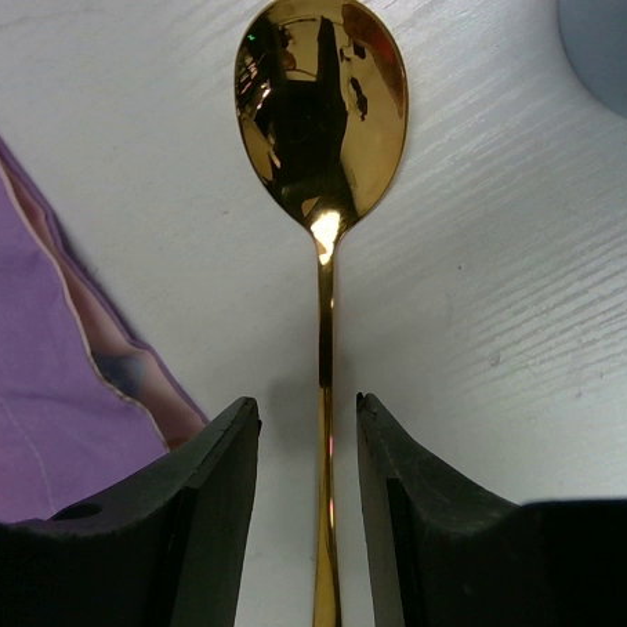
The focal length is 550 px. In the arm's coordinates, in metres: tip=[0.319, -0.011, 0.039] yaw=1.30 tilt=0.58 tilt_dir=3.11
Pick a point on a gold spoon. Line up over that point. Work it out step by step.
Gold spoon: at (318, 75)
Where the gripper would land: (316, 383)
Offset right in the image ≈ 0.004 m
Offset up in the image ≈ 0.083 m
Image right, in the arm's axes = (cos(yaw), sin(yaw)) = (cos(1.30), sin(1.30)) = (0.267, 0.964)
Image up, in the arm's axes = (-sin(yaw), cos(yaw)) = (-0.964, 0.267)
Move = offset right * image right + offset up * image up = 0.004 * (0.267, 0.964) + 0.083 * (-0.964, 0.267) = (-0.079, 0.026) m
New position = tip + move = (0.319, -0.011) + (-0.079, 0.026) = (0.240, 0.015) m
Distance to move = sqrt((-0.079)^2 + 0.026^2) = 0.083 m
Lined up before moving (within 0.02 m)? 0.083 >= 0.02, so no
